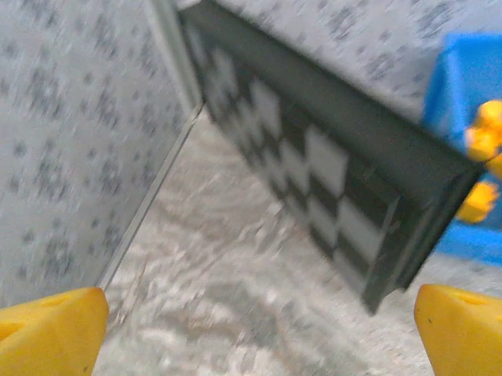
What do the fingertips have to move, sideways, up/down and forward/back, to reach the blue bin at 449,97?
To get to the blue bin at 449,97: 186 millimeters right, 24 millimeters up and 240 millimeters forward.
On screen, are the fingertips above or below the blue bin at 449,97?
In the picture, the fingertips are below the blue bin at 449,97.
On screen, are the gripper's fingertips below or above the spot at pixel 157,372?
In the image, the gripper's fingertips are above the spot at pixel 157,372.
